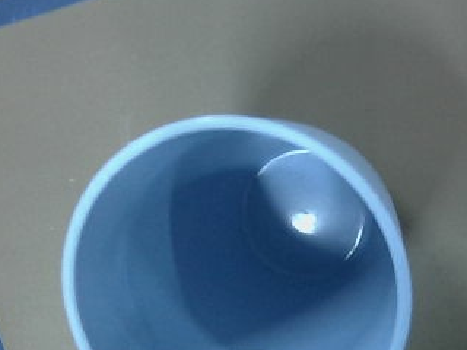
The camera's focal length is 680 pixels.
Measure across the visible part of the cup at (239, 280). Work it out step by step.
Real size ≈ 8.2 cm
Opposite edges: (64, 243), (408, 316)
Apparent size = √((408 − 64)² + (316 − 243)²) = 352 px
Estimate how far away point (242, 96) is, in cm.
23.1
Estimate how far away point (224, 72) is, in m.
0.23
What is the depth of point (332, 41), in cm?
22.4
